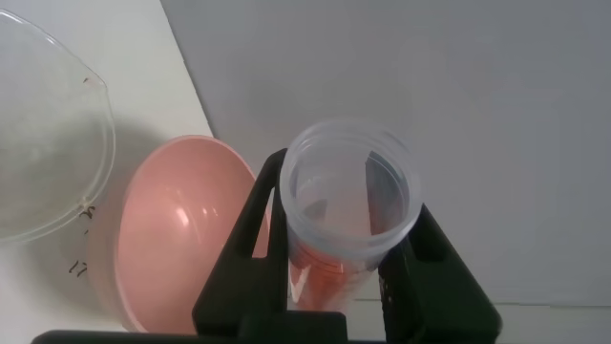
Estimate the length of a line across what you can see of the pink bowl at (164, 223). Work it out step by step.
Actual span ≈ 12.7 cm
Edges: (124, 325), (199, 137)
Span in pixels = √((199 − 124)² + (325 − 137)²) = 202 px
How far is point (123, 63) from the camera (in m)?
0.26
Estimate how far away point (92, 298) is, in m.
0.21
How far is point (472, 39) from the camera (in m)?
0.23
